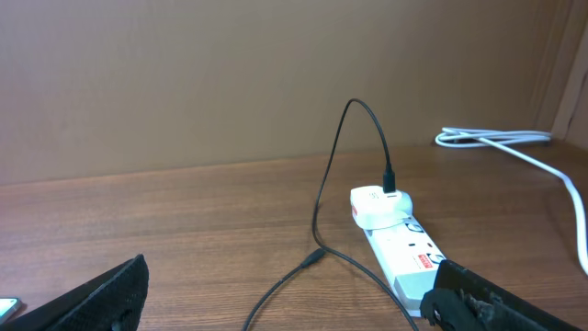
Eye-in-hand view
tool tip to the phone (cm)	40.6
